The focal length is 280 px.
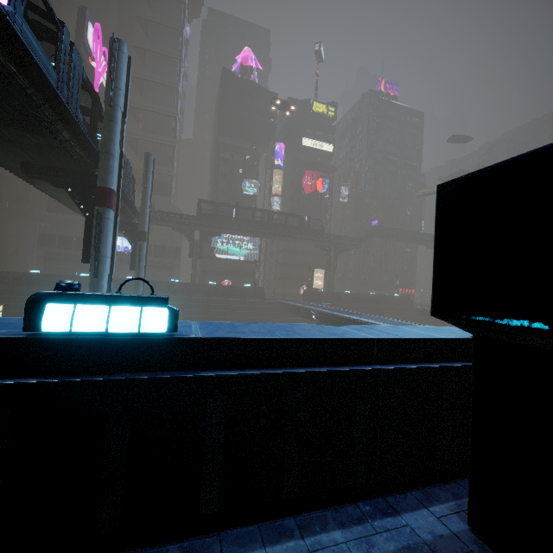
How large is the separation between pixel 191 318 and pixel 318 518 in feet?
137

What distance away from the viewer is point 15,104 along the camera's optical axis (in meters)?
9.27

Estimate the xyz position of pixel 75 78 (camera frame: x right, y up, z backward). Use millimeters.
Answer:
(-8747, 8634, -12039)

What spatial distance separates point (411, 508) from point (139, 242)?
96.6ft

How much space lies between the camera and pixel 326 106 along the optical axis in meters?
62.3

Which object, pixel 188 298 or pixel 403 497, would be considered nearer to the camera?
pixel 403 497

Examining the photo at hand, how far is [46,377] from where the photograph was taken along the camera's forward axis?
99.3 inches

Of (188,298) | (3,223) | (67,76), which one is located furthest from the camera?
(3,223)

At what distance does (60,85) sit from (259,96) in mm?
55628

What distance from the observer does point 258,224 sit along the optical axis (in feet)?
153

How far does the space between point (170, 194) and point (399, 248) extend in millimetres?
54838

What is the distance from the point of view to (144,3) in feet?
179

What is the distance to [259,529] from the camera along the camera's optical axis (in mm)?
2967

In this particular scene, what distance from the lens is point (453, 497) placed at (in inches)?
143

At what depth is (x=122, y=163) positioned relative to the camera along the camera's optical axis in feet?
51.4

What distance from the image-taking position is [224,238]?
54.6 meters

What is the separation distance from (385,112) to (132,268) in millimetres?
69986

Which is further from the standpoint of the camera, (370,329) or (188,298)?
(188,298)

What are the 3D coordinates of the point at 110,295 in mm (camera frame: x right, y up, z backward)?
(-1645, -184, -2734)

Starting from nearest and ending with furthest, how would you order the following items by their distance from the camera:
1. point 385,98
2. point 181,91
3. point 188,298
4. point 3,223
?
point 188,298 < point 3,223 < point 181,91 < point 385,98

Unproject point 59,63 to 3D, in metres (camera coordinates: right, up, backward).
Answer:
(-8.38, 8.21, -10.66)

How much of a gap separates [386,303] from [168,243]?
149 feet

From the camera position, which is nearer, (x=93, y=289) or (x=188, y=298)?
(x=93, y=289)
